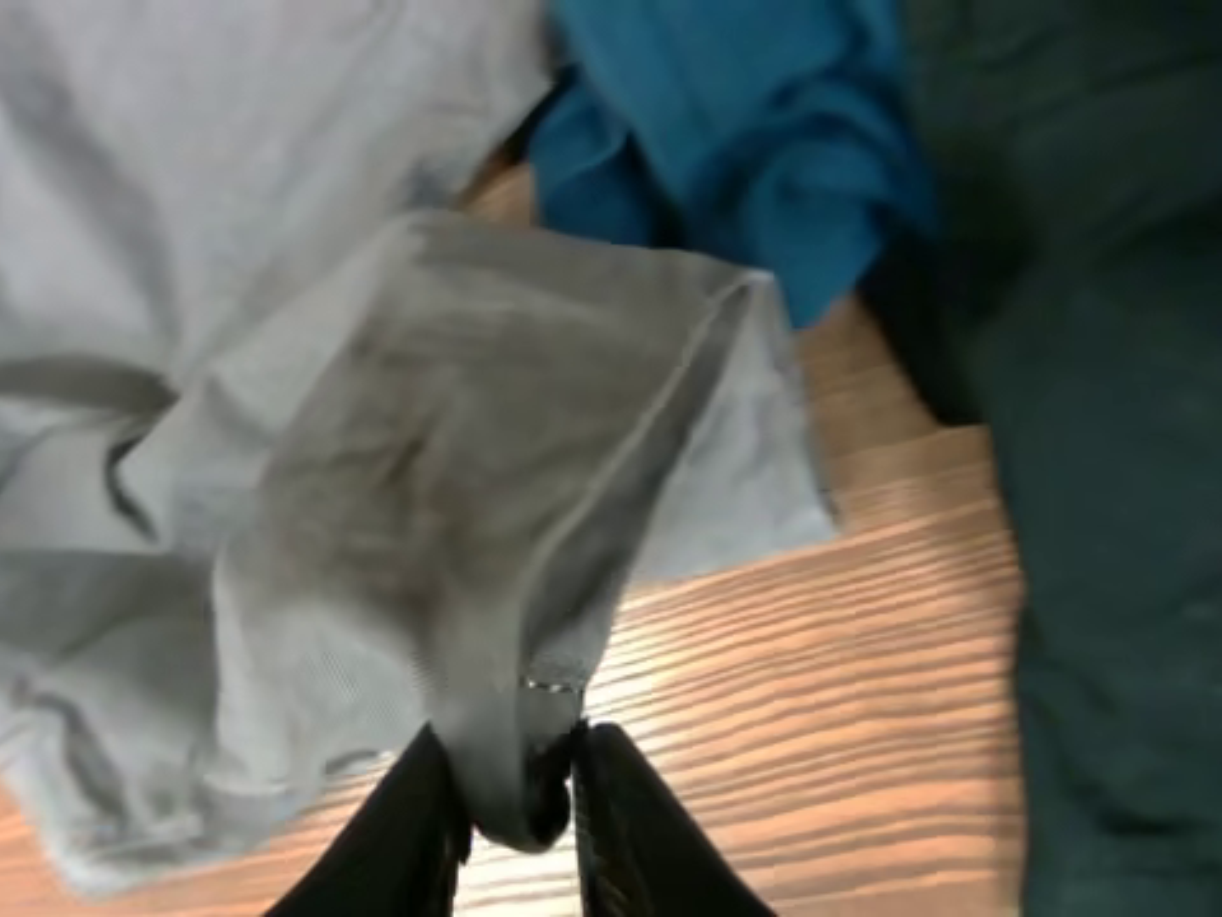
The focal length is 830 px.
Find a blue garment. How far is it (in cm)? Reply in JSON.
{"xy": [719, 138], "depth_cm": 22.3}
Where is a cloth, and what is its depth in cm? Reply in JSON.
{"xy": [1131, 291], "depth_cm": 20.0}
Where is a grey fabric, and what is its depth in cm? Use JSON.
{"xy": [169, 396], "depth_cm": 33.1}
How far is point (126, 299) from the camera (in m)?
0.319
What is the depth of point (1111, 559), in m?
0.233
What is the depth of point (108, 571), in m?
0.375
